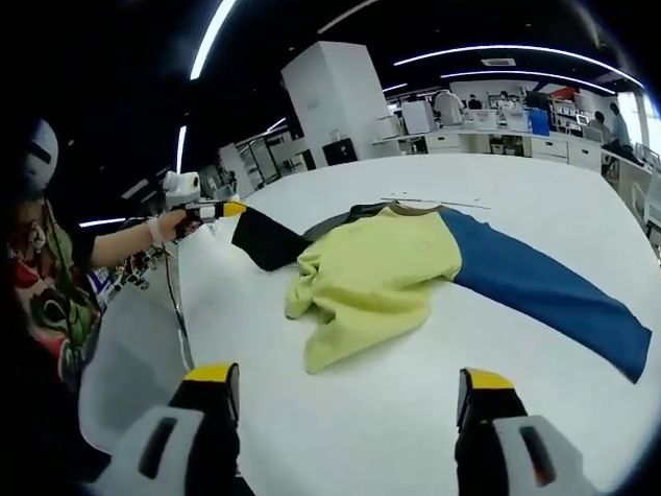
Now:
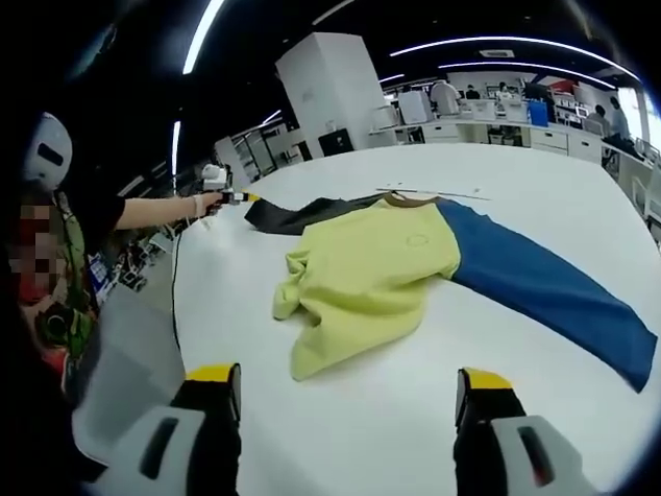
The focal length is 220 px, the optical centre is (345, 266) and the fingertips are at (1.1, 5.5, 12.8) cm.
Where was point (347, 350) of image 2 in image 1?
[358, 344]
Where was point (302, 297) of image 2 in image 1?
[315, 296]
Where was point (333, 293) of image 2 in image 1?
[343, 293]
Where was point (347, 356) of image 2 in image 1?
[358, 349]
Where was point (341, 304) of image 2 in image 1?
[351, 302]
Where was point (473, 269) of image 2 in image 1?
[474, 272]
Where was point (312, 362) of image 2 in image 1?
[324, 356]
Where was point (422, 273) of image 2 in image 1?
[426, 275]
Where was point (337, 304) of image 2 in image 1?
[348, 302]
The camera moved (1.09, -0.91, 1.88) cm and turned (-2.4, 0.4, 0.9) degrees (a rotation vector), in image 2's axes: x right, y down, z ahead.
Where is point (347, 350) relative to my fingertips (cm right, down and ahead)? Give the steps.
In image 1: (358, 344)
Lens distortion: too large to triangulate
Estimated depth ≈ 18.8 cm
Right of the camera ≈ 0.2 cm
Down from the camera ≈ 7.6 cm
From the fingertips = (right, down, depth) − fingertips = (0.2, 7.6, 18.8) − (1.1, 5.5, 12.8) = (-0.9, 2.1, 6.0) cm
Would closing now pinch that exact spot? no
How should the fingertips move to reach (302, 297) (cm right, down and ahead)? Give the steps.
In image 1: (315, 296)
Lens distortion: small
Without the rotation = (315, 296) rotated by (2.4, -0.4, -0.9) degrees = (314, 287)
Parallax in x = 314 − 302 = 12 px
Pixels from centre = 314 − 345 = -31 px
Depth = (focal length × move right − pixels from centre × move ahead) / parallax = (220 × 1.09 − (-31) × 1.88) / 12 = (239.8 − (-58.28)) / 12 = 298.08 / 12 = 24.8 cm
Right of the camera = (x − centre x) × depth / focal length = (302 − 345) × 24.8 / 220 = -4.8 cm
Down from the camera = (y − centre y) × depth / focal length = (297 − 266) × 24.8 / 220 = 3.5 cm
From the fingertips = (right, down, depth) − fingertips = (-4.8, 3.5, 24.8) − (1.1, 5.5, 12.8) = (-5.9, -2.0, 12.0) cm
Would closing now pinch that exact spot? no
